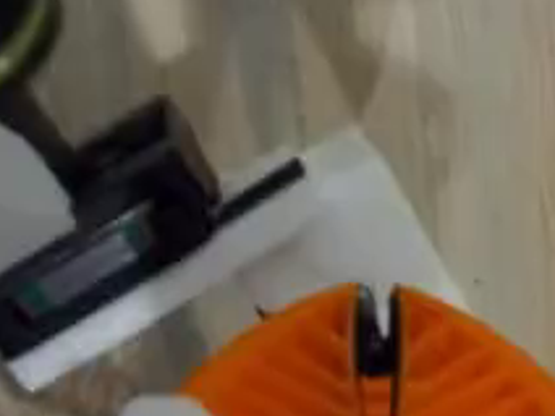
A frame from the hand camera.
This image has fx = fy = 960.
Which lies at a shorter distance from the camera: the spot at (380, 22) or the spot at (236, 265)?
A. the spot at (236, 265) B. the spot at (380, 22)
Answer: A. the spot at (236, 265)
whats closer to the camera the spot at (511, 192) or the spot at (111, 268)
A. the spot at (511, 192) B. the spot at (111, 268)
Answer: B. the spot at (111, 268)
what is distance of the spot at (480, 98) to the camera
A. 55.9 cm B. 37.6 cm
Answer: B. 37.6 cm
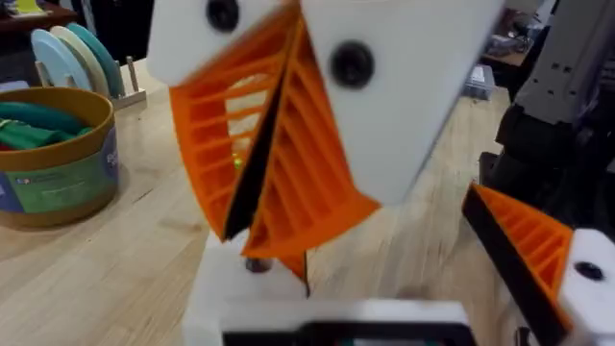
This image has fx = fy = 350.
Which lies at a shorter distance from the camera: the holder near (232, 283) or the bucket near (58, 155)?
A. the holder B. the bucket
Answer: A. the holder
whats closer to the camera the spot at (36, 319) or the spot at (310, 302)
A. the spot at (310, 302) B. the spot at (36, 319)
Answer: A. the spot at (310, 302)
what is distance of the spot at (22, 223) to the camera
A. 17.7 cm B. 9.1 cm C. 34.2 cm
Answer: C. 34.2 cm
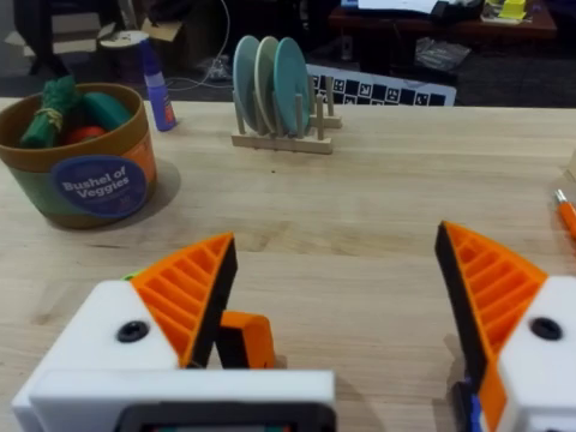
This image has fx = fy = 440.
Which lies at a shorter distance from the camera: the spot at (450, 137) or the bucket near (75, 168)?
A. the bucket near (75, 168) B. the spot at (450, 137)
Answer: A. the bucket near (75, 168)
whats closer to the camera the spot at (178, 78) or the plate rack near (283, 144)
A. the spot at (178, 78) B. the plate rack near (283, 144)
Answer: B. the plate rack near (283, 144)
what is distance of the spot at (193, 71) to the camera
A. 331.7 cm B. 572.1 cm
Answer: A. 331.7 cm
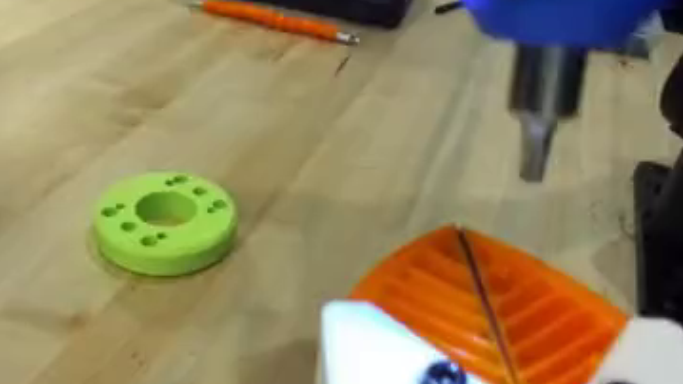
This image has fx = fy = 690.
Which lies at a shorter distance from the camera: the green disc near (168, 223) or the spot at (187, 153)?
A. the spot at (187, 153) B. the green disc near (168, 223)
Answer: B. the green disc near (168, 223)
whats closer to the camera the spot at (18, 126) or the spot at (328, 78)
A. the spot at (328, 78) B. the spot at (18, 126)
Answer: B. the spot at (18, 126)
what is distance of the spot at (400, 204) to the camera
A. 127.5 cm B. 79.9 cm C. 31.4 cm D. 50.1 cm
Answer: D. 50.1 cm
